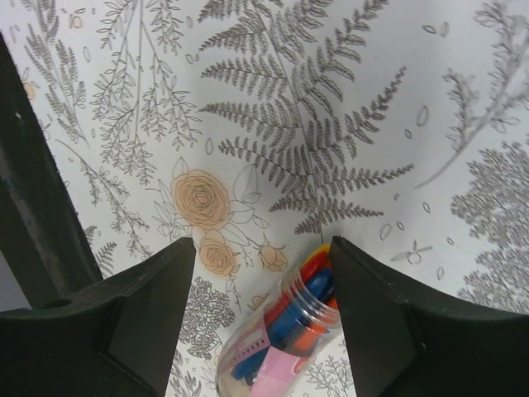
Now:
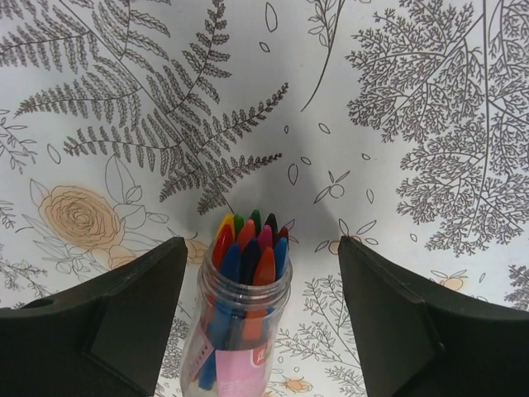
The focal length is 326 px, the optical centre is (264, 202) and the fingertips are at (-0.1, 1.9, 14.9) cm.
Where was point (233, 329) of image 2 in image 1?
[293, 333]
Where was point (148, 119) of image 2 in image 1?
[294, 149]
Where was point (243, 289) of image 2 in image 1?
[317, 303]
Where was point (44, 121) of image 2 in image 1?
[216, 122]
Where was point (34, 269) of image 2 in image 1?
[141, 221]
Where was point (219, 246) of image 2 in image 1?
[311, 264]
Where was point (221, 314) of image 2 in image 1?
[289, 317]
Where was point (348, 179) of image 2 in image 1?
[427, 253]
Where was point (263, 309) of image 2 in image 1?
[322, 326]
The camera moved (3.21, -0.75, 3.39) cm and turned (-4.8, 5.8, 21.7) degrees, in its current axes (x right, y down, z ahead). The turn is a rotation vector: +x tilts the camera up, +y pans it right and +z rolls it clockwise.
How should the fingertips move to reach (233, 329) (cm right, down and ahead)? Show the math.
Same point in image 1: (293, 333)
Lens distortion: small
Corrected for the turn = (293, 333) rotated by (4.8, -5.8, -21.7) degrees = (300, 289)
Parallax in x = 300 - 233 = 67 px
Pixels from centre = 300 - 264 = 36 px
Depth = (focal length · move right - pixels from centre · move ahead) / parallax = (326 · 3.21 - 36 · 3.39) / 67 = (1046.46 - 122.04) / 67 = 924.42 / 67 = 13.8 cm
Right of the camera = (x - centre x) · depth / focal length = (233 - 264) · 13.8 / 326 = -1.3 cm
Down from the camera = (y - centre y) · depth / focal length = (329 - 202) · 13.8 / 326 = 5.4 cm
Offset = (right, down, depth) - fingertips = (-1.3, 5.4, 13.8) - (-0.1, 1.9, 14.9) = (-1.2, 3.5, -1.1) cm
Between the fingers? maybe
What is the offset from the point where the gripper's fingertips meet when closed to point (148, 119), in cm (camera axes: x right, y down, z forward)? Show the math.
Same point in image 1: (294, 149)
Lens distortion: small
Corrected for the turn = (294, 149) rotated by (4.8, -5.8, -21.7) degrees = (235, 120)
Parallax in x = 235 - 148 = 87 px
Pixels from centre = 235 - 264 = -29 px
Depth = (focal length · move right - pixels from centre · move ahead) / parallax = (326 · 3.21 - (-29) · 3.39) / 87 = (1046.46 - (-98.31)) / 87 = 1144.77 / 87 = 13.2 cm
Right of the camera = (x - centre x) · depth / focal length = (148 - 264) · 13.2 / 326 = -4.7 cm
Down from the camera = (y - centre y) · depth / focal length = (119 - 202) · 13.2 / 326 = -3.4 cm
Offset = (right, down, depth) - fingertips = (-4.7, -3.4, 13.2) - (-0.1, 1.9, 14.9) = (-4.6, -5.3, -1.7) cm
Between the fingers? no
